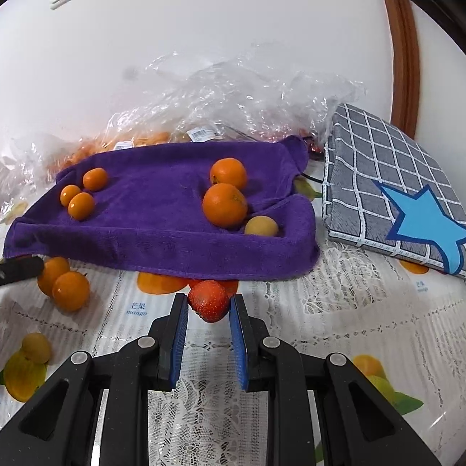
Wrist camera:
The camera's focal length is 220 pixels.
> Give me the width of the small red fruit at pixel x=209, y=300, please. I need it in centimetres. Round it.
approximately 2 centimetres
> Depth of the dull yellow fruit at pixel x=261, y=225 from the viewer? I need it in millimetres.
approximately 170 millimetres
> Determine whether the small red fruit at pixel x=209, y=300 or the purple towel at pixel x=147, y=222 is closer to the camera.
the small red fruit
